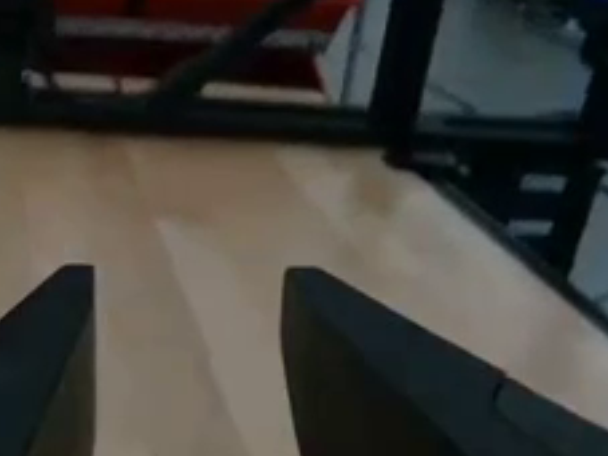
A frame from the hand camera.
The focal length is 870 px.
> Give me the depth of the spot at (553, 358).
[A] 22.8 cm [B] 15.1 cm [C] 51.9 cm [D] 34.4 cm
C
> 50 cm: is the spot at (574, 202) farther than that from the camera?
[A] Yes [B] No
A
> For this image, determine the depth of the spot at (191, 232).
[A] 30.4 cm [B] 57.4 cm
B
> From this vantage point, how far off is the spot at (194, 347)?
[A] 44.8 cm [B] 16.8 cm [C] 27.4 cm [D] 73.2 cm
A
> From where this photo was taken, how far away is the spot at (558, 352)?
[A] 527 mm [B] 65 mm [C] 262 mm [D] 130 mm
A
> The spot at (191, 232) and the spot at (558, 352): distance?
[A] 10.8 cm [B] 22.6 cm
B
